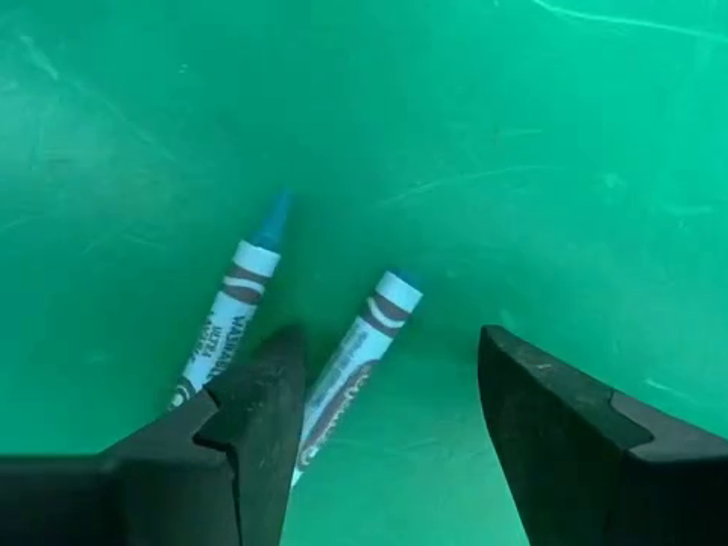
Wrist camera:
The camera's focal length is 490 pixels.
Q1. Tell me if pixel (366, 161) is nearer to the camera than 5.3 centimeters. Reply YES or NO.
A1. NO

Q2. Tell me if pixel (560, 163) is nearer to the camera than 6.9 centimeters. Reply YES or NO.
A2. NO

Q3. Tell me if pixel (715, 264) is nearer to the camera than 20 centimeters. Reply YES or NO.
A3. YES

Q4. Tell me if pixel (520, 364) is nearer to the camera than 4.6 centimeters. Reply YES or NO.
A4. NO

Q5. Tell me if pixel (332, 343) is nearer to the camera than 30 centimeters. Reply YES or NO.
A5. YES

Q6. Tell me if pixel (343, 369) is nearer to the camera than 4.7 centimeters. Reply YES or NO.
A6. NO

